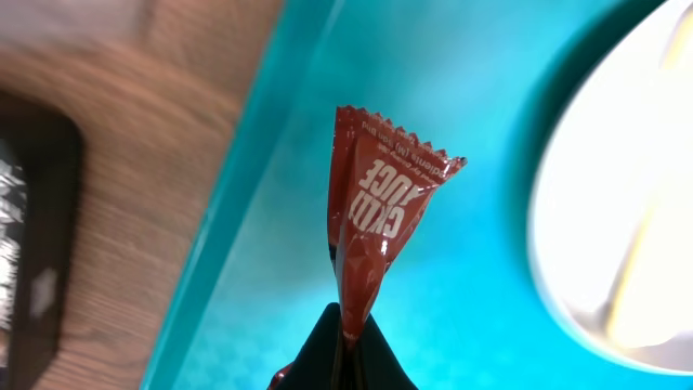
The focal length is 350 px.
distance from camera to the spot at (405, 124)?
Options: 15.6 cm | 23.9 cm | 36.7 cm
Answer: 15.6 cm
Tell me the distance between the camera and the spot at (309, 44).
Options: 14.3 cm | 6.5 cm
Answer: 14.3 cm
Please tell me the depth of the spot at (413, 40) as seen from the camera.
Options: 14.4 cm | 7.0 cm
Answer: 14.4 cm
